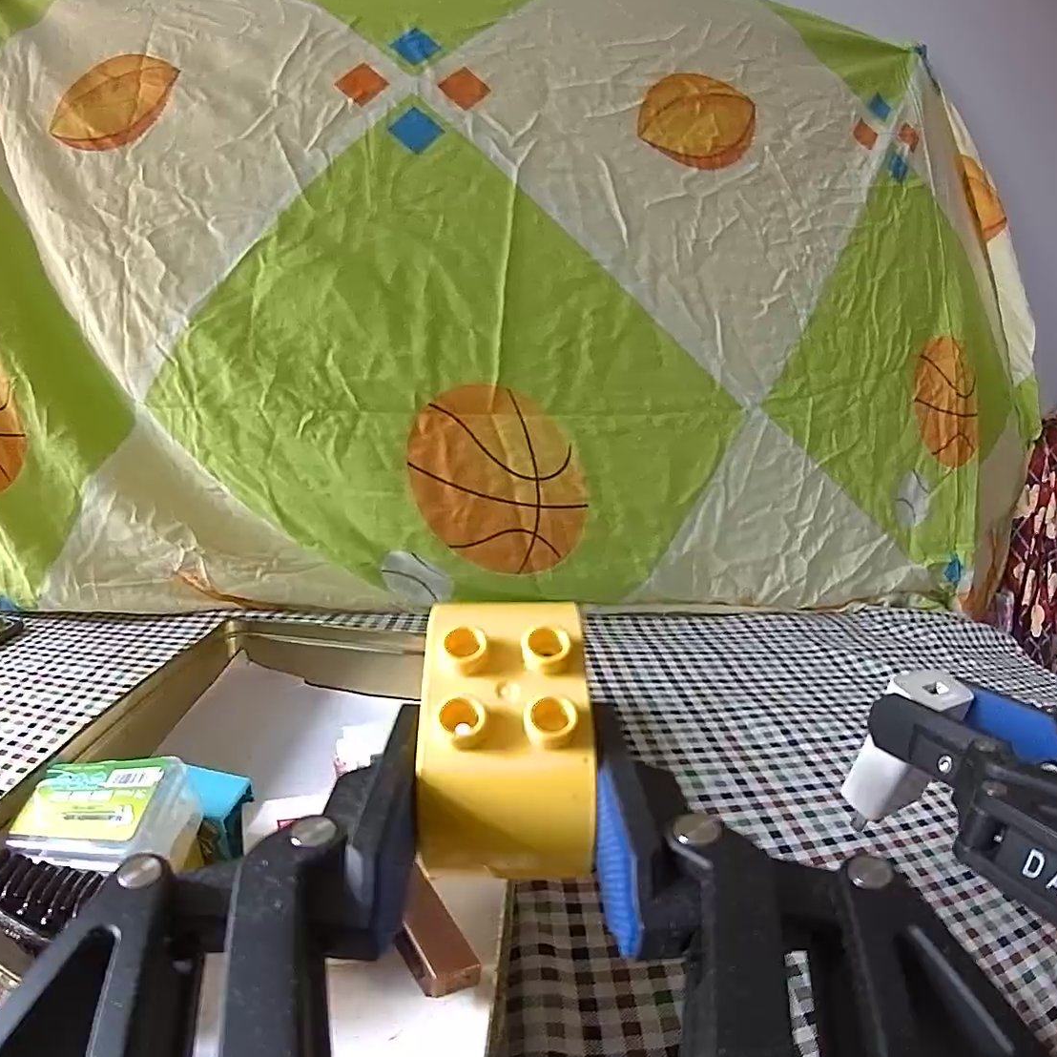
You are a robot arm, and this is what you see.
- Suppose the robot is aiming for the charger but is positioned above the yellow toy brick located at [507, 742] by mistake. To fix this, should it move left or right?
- Right.
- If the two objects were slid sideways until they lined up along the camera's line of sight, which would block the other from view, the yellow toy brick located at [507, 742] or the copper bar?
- The yellow toy brick.
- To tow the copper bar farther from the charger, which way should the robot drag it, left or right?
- Left.
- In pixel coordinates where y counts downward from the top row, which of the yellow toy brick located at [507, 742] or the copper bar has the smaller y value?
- The yellow toy brick.
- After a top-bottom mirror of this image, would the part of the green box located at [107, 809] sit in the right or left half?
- Left.
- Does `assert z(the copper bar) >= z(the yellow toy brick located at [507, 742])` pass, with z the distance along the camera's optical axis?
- Yes.
